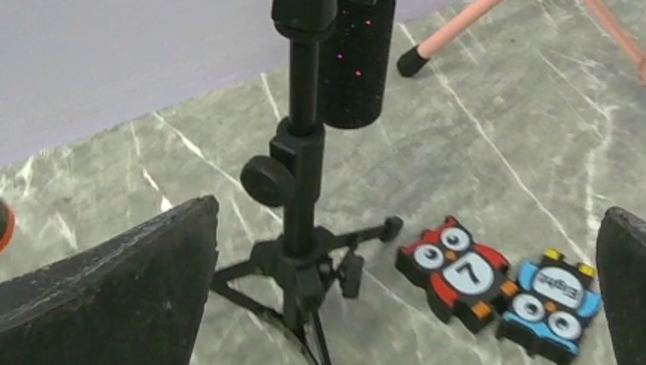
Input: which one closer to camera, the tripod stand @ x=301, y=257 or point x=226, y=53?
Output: The tripod stand @ x=301, y=257.
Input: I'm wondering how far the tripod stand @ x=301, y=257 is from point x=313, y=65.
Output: 10.9 cm.
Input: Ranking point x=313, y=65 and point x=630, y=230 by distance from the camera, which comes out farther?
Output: Point x=313, y=65.
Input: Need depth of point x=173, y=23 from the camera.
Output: 47.9 cm.
